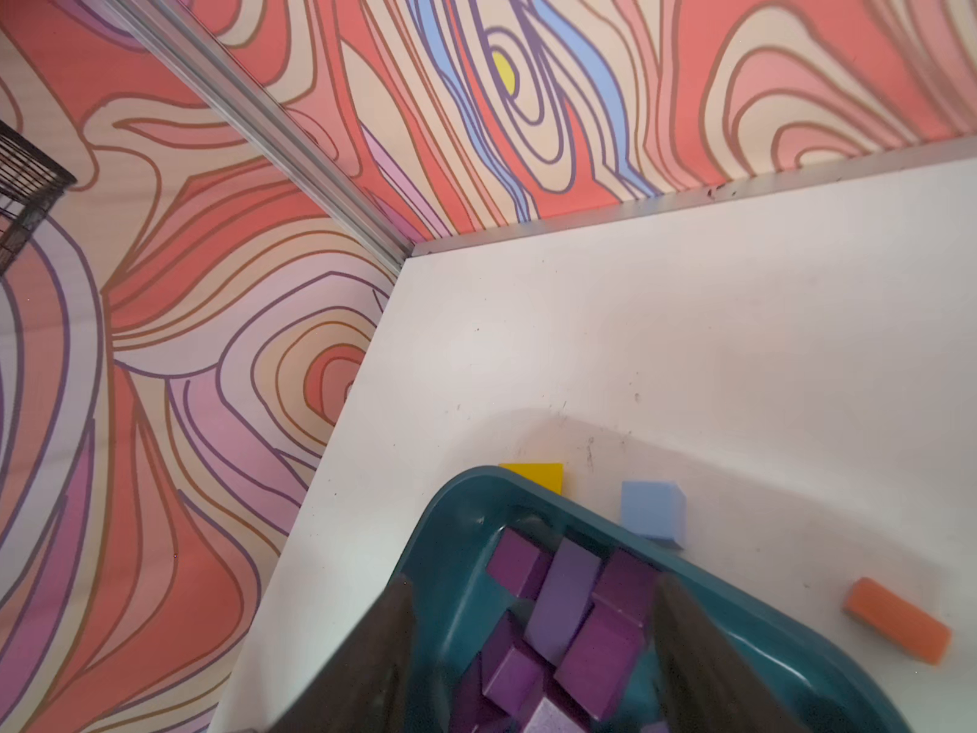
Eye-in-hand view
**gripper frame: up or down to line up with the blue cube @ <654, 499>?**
Down

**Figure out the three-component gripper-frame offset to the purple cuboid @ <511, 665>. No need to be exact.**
Left: 1 cm / down: 16 cm / forward: 8 cm

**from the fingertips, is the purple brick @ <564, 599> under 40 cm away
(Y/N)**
Y

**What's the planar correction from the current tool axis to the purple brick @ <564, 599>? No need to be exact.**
Right: 2 cm / down: 14 cm

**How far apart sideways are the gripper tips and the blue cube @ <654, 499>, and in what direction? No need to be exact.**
Right: 7 cm

